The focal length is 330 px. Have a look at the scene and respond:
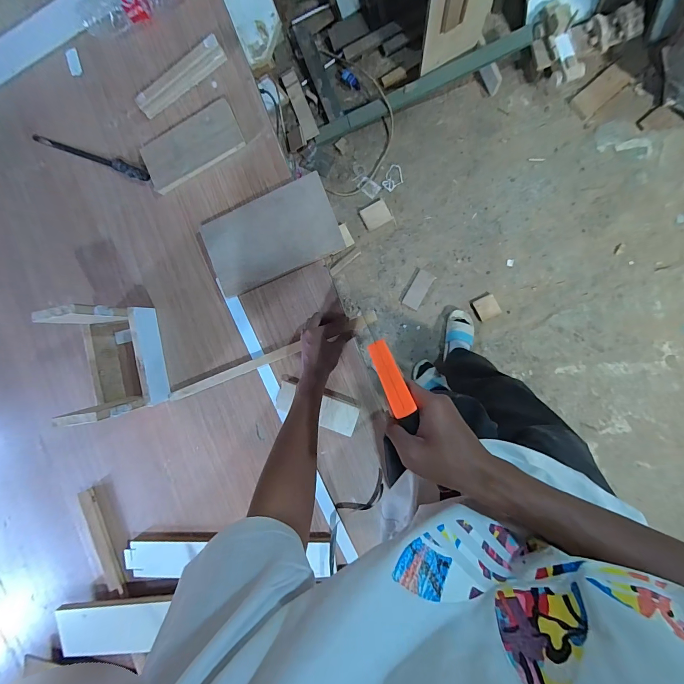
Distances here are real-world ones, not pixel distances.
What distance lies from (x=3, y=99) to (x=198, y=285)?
61.0cm

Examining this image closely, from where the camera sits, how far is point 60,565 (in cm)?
79.6

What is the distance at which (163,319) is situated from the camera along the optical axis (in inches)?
27.93

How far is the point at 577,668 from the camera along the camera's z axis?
0.630 feet

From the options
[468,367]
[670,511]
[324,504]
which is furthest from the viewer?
[670,511]

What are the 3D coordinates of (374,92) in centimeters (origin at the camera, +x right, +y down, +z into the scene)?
(12.9, -98.0, 129.7)

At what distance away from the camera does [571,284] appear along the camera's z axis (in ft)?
4.11

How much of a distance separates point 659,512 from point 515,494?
151.3 cm

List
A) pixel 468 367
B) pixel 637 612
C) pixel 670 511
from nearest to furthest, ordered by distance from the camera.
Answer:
pixel 637 612, pixel 468 367, pixel 670 511

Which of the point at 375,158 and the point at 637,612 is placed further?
the point at 375,158

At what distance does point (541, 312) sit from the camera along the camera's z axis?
1255 mm

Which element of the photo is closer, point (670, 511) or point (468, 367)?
point (468, 367)

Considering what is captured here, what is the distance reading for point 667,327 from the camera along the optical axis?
1.19m

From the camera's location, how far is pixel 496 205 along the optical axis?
1267mm

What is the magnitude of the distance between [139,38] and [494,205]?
3.822 feet

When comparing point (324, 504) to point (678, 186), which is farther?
point (678, 186)

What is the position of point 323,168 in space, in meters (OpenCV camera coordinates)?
(-0.075, -0.710, 1.348)

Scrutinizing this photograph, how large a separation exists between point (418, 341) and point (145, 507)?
3.438 feet

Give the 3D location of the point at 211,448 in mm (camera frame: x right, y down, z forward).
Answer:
(-280, 226, 705)

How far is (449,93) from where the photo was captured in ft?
4.09

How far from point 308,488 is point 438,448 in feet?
0.64

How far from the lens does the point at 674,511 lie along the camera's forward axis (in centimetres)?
124.7

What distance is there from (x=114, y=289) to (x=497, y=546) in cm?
82.9
